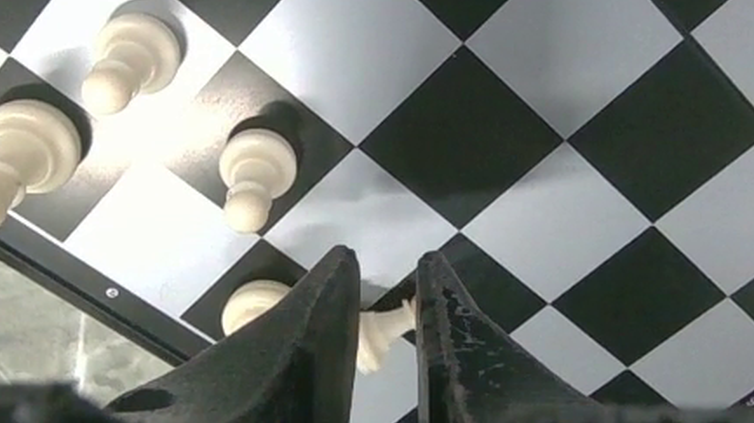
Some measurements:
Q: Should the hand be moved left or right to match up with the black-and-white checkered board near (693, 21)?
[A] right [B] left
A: A
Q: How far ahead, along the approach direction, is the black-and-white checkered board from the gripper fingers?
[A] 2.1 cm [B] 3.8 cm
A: B
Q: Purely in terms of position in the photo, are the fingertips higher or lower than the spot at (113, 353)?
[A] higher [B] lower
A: A
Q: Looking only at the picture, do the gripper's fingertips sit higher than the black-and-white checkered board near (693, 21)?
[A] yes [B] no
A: B
